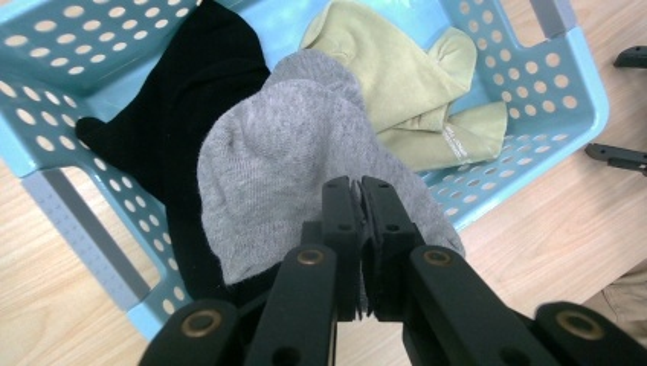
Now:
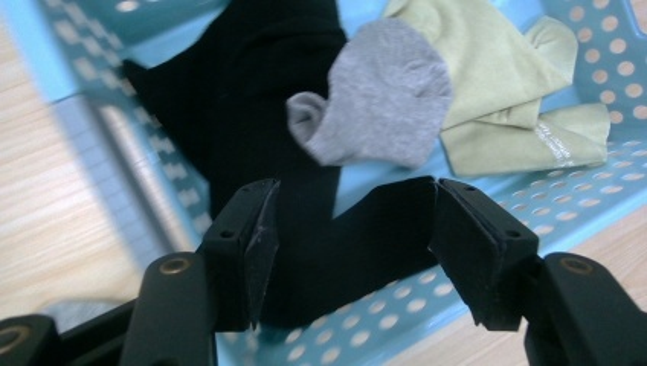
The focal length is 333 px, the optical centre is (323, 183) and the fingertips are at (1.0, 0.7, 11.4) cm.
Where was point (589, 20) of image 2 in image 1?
[483, 32]
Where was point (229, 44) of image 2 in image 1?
[168, 91]
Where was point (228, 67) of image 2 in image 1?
[169, 111]
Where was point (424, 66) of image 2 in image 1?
[340, 87]
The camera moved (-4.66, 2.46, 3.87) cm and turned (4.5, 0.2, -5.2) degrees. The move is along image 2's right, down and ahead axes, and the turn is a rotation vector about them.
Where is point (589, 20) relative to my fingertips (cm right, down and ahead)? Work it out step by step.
Same point in image 1: (483, 32)
Lens distortion: small
With the camera's turn undone = (483, 32) rotated by (-4.5, -0.2, 5.2) degrees = (488, 77)
Disparity in x = 488 − 589 = -101 px
Pixels from centre = 488 − 323 = 165 px
Depth = (focal length × move right − pixels from centre × move ahead) ÷ disparity = (333 × (-4.66) − 165 × 3.87) ÷ (-101) = (-1551.78 − 638.55) ÷ (-101) = -2190.33 ÷ (-101) = 21.7 cm
Right of the camera ≈ 17.5 cm
Down from the camera ≈ -10.7 cm
Offset = (right, down, depth) − fingertips = (17.5, -10.7, 21.7) − (1.0, 0.7, 11.4) = (16.5, -11.4, 10.3) cm
Is that point where the fingertips would close? no
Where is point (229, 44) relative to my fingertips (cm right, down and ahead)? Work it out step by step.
Same point in image 1: (168, 91)
Lens distortion: small
With the camera's turn undone = (168, 91) rotated by (-4.5, -0.2, 5.2) degrees = (177, 105)
Disparity in y = 105 − 44 = 61 px
Pixels from centre = 105 − 183 = -78 px
Depth = (focal length × move down − pixels from centre × move ahead) ÷ disparity = (333 × 2.46 − (-78) × 3.87) ÷ 61 = (819.18 − (-301.86)) ÷ 61 = 1121.04 ÷ 61 = 18.4 cm
Right of the camera = (x − centre x) × depth ÷ focal length = (229 − 323) × 18.4 ÷ 333 = -5.2 cm
Down from the camera = (y − centre y) × depth ÷ focal length = (44 − 183) × 18.4 ÷ 333 = -7.7 cm
Offset = (right, down, depth) − fingertips = (-5.2, -7.7, 18.4) − (1.0, 0.7, 11.4) = (-6.2, -8.4, 7.0) cm
Is that point where the fingertips would close? no
